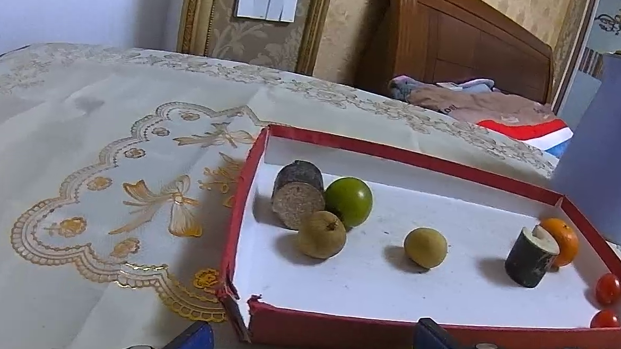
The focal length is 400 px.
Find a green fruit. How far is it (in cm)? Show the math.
Pixel: (348, 196)
Endpoints: (332, 183), (367, 216)
Size in the image = sqrt((367 - 332)^2 + (216 - 183)^2) = 48 px
Real size: about 3.2 cm
Distance = focal length * real size / size in the image = 400 * 3.2 / 48 = 26.7 cm
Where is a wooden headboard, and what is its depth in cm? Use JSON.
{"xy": [437, 33], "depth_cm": 124.1}
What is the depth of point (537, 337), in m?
0.19
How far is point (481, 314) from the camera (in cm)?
23.2
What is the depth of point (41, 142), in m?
0.28
